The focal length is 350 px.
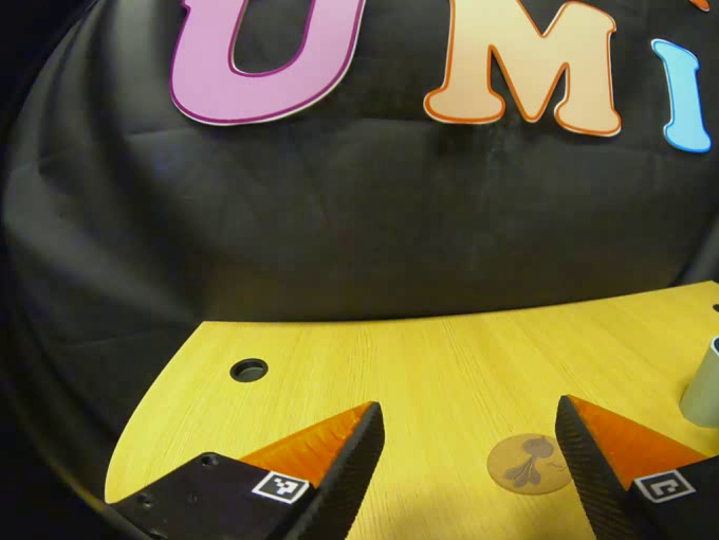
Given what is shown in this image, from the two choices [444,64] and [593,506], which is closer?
[593,506]

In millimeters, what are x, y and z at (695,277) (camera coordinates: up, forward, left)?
(-30, 510, -786)

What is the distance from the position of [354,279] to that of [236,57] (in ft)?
1.327

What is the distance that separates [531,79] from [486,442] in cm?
53.0

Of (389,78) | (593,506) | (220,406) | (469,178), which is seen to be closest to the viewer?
(593,506)

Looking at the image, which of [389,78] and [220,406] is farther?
[389,78]

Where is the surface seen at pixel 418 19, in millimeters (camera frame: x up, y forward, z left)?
(385, 341, -41)

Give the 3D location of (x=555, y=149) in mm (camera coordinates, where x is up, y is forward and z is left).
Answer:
(210, 413, -281)

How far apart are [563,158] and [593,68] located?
201mm

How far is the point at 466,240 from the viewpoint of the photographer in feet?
1.542

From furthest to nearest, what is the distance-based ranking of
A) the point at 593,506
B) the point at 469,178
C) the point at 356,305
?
the point at 356,305
the point at 469,178
the point at 593,506

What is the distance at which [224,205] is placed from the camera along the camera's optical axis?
0.448 metres

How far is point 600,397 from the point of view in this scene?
0.920 ft

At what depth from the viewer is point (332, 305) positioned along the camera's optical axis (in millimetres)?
514

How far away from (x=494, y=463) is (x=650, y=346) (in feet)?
1.067

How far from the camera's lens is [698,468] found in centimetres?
3.9

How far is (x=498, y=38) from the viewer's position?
13.63 inches

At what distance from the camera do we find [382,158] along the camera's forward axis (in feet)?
1.392

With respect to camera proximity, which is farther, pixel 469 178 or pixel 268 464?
pixel 469 178

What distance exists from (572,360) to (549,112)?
1.349 feet

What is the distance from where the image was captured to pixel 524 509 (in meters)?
0.179

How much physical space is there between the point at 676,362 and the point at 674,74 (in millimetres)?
642

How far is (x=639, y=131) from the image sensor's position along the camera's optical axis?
1.283 ft
